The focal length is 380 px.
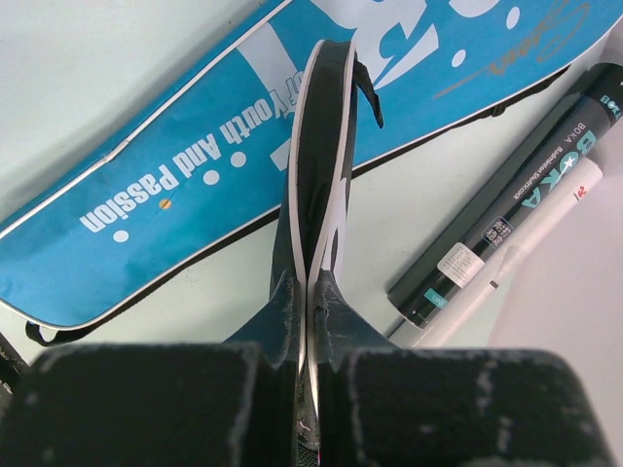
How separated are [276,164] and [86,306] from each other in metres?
0.188

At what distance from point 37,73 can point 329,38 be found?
192mm

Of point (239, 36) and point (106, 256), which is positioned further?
point (106, 256)

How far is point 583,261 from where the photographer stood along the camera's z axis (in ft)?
1.937

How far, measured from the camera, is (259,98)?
272 millimetres

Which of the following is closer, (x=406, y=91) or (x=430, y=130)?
(x=406, y=91)

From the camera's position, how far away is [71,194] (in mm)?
250

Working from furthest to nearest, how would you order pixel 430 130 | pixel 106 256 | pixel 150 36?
1. pixel 430 130
2. pixel 106 256
3. pixel 150 36

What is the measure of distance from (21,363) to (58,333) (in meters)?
0.067

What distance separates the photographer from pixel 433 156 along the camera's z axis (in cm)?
43.3

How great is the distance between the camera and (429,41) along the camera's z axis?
1.027 feet

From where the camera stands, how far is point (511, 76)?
0.387 metres

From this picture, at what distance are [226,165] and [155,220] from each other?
0.066m

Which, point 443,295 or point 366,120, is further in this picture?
point 443,295

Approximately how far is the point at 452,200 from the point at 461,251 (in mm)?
67

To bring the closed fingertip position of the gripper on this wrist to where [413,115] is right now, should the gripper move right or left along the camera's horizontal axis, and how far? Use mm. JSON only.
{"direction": "right", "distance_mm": 95}

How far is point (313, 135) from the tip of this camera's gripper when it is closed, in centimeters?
5.8

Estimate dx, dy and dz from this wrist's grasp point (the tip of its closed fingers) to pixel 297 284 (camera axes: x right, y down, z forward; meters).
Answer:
(-0.004, -0.001, -0.020)

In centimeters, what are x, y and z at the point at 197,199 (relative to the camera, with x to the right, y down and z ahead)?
(-9.0, -2.8, 29.0)

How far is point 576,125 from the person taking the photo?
0.448 metres

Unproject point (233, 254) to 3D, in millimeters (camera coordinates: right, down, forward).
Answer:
(-80, 18, 374)

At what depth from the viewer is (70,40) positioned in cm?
22.8

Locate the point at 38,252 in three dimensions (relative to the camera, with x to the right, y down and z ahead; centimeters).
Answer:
(-18.8, 1.1, 25.7)

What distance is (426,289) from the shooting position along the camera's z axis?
0.491 m

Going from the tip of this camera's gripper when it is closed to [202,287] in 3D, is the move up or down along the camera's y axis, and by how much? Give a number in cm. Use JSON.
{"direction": "down", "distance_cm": 3.4}

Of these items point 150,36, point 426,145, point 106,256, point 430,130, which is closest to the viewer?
point 150,36

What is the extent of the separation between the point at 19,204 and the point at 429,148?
37.8 centimetres
